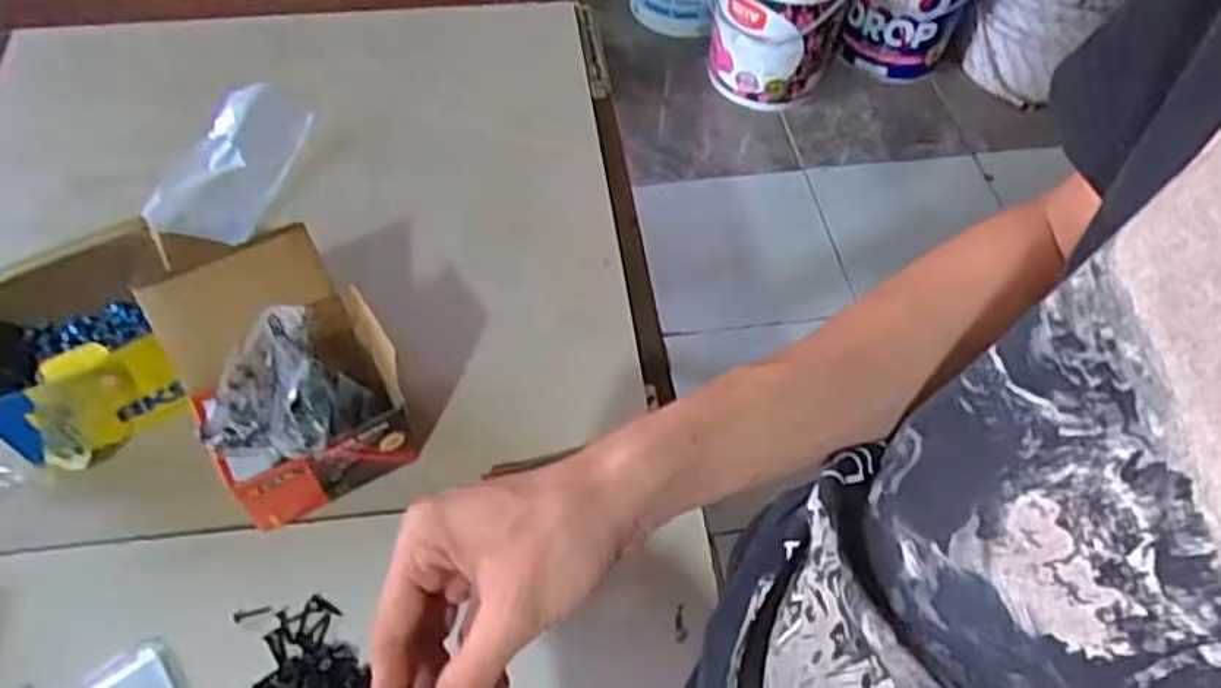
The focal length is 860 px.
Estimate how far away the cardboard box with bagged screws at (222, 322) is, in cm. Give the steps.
Opposite edges: (231, 250), (349, 492)
True span ≈ 18.7 cm
Span in the image = √((349 − 231)² + (492 − 250)²) = 269 px
Depth = focal length × true span ÷ span in the image = 860 × 18.7 ÷ 269 = 59.8 cm
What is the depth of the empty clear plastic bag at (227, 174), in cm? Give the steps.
Opposite edges: (279, 86), (189, 236)
True span ≈ 16.7 cm
Span in the image = √((279 − 189)² + (236 − 86)²) = 175 px
Depth = focal length × true span ÷ span in the image = 860 × 16.7 ÷ 175 = 82.1 cm
